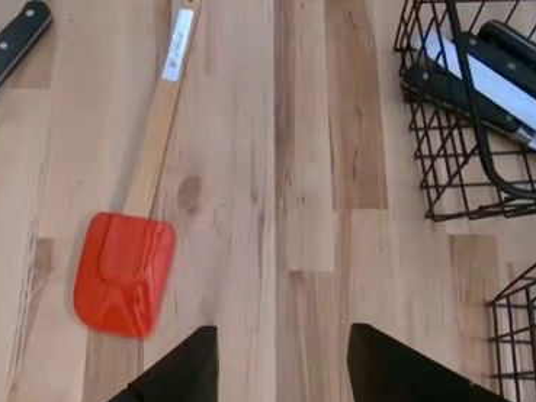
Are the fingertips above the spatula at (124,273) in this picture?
Nope.
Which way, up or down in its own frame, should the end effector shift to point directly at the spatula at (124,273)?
Down.
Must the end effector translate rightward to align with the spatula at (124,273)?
Nope.
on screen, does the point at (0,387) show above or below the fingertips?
Below.
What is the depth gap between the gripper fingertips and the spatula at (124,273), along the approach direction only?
20.9 cm.
